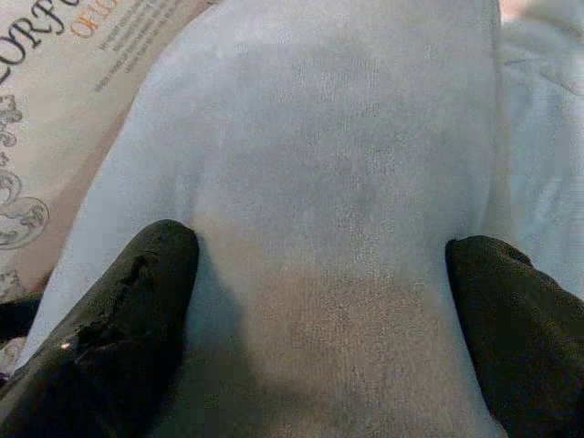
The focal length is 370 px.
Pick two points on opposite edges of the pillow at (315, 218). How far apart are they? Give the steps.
True size ≈ 13.1 cm
Endpoints: (76, 217), (507, 219)
Size in pixels = √((507 − 76)² + (219 − 217)²) = 431 px
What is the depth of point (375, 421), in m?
0.07
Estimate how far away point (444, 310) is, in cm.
8.0
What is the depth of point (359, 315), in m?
0.08
